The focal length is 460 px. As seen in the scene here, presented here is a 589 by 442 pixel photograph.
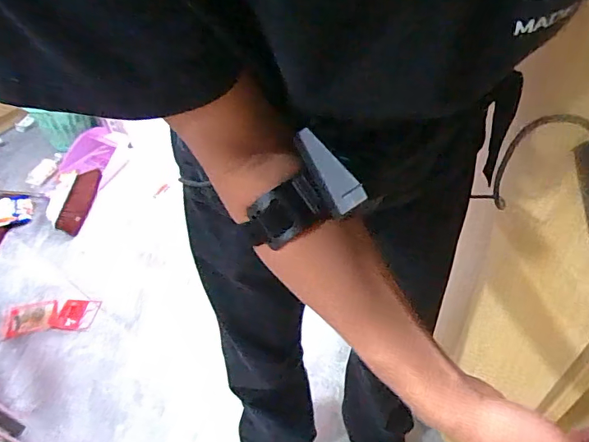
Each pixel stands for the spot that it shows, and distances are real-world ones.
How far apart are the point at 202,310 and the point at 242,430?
460 mm

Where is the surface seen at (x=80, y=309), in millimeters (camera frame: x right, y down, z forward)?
(-636, 261, 1350)

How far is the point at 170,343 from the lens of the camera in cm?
131.2

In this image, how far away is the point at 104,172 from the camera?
1.698 m

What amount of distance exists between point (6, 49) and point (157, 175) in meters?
1.511

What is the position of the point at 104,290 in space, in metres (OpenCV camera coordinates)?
(-0.586, 0.214, 1.404)

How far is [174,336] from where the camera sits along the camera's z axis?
1335 millimetres

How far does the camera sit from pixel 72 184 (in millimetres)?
1658

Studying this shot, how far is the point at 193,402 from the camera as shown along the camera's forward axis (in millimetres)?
1228

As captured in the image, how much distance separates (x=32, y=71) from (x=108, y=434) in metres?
1.087

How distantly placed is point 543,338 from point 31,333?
4.221ft

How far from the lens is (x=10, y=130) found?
6.094 feet

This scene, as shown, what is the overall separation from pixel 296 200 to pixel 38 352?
1.237 m

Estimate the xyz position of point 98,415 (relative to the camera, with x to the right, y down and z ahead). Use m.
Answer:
(-0.493, 0.487, 1.149)

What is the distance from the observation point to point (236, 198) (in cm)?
32.5

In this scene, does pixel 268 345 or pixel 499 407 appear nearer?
pixel 499 407

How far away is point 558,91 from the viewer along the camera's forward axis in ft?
1.510

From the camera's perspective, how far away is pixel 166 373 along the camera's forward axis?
1251 mm

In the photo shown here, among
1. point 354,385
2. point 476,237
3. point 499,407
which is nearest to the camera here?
point 499,407

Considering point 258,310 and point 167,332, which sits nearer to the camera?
point 258,310

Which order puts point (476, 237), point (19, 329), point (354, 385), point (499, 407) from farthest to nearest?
1. point (19, 329)
2. point (354, 385)
3. point (476, 237)
4. point (499, 407)

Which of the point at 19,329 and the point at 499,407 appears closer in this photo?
the point at 499,407

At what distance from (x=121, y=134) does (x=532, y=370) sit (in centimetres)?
164.9
